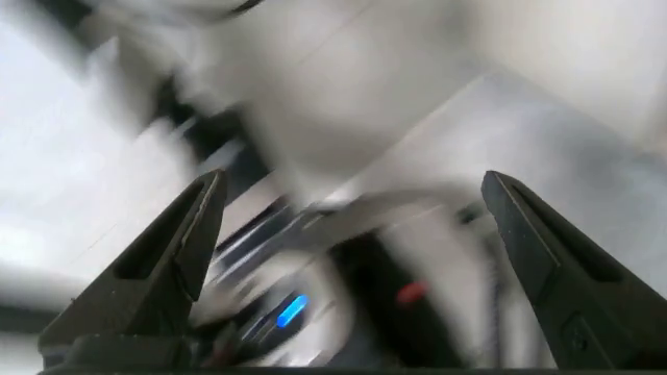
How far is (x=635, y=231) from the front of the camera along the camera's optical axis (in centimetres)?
62.1

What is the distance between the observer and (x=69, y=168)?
0.683 m

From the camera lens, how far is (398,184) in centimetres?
91.2

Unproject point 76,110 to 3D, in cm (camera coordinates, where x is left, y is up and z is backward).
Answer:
(46.6, 13.7, -61.7)

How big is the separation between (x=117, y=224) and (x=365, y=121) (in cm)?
66.3

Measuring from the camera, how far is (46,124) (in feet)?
2.018

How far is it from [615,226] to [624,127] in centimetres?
19.4

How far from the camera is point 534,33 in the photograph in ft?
1.937

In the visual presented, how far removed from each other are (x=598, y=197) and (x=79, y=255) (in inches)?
46.26

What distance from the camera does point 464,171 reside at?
0.834 m

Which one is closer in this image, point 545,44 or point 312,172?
point 545,44

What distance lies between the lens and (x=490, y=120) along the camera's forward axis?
85.6 centimetres

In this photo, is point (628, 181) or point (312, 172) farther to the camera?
point (312, 172)

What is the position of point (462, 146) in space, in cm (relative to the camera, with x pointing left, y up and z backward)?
(-32.8, 10.1, -86.5)

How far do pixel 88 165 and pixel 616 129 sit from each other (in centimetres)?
99.5

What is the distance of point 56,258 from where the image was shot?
81.7 cm

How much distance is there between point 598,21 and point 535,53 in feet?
0.559

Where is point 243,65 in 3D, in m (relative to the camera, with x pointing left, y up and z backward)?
(0.182, 0.247, -0.695)

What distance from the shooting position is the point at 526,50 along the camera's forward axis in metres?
0.644

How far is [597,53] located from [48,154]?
0.957 metres

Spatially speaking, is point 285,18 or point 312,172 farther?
point 312,172
